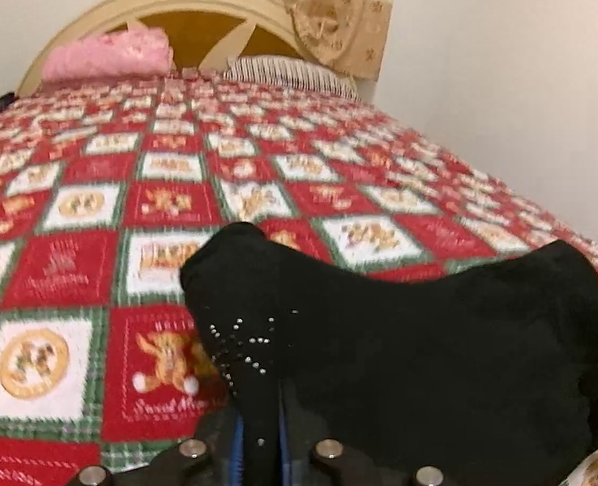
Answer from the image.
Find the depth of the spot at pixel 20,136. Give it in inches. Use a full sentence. Relative to the camera, the spot at pixel 20,136 sits at a depth of 19.0 inches.
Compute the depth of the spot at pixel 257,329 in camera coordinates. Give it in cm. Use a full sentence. The spot at pixel 257,329 appears at a camera distance of 11.7 centimetres.
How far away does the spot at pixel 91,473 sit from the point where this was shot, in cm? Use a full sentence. The estimated depth of the spot at pixel 91,473 from the camera is 4.9 centimetres.
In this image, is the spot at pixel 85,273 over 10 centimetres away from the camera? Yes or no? Yes.
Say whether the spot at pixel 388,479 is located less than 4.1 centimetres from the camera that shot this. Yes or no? No.
